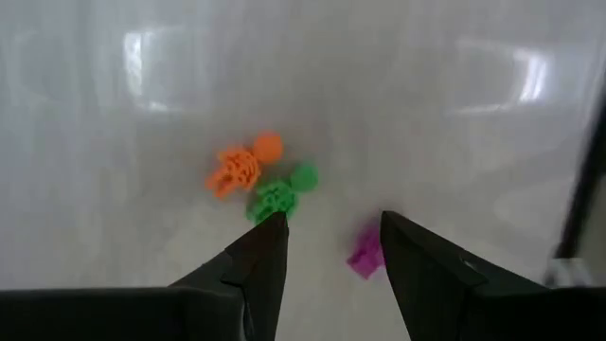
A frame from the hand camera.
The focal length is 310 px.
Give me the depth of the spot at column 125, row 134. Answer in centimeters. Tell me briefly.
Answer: The range from the camera to the spot at column 125, row 134 is 11.4 cm.
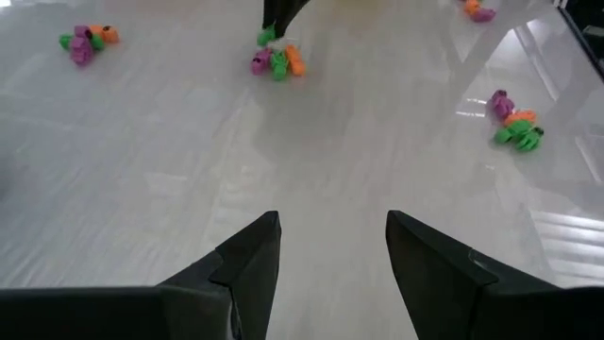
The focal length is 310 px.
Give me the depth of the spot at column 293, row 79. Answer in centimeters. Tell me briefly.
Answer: The range from the camera to the spot at column 293, row 79 is 30.3 cm.
